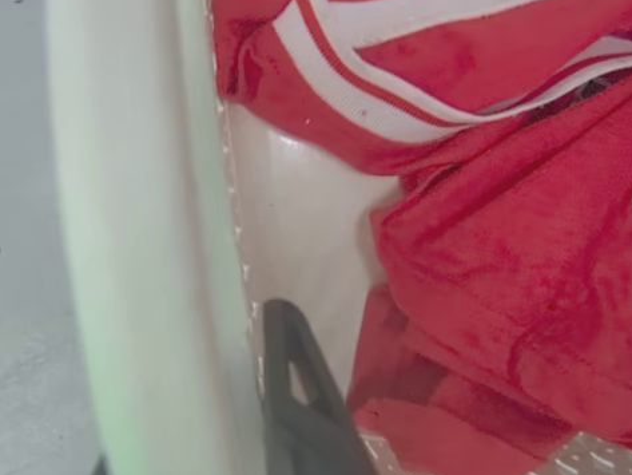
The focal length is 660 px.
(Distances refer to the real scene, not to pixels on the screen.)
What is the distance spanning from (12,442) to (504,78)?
224mm

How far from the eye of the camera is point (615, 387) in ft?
0.662

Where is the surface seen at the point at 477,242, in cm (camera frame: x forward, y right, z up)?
(21.4, 5.1, -0.2)

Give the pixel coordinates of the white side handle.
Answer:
(127, 220)

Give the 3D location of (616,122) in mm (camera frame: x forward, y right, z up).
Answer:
(210, 91, 35)

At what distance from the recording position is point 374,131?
0.724 feet

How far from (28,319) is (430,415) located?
15.3cm

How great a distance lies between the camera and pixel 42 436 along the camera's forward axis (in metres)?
0.247

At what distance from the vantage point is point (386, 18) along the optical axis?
21.4 cm

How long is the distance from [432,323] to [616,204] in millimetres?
65

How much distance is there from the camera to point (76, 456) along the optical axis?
0.248m

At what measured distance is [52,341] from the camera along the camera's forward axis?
244 mm

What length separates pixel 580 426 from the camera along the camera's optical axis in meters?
0.204

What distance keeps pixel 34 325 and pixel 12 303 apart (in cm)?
1.2

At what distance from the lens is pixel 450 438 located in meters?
0.219
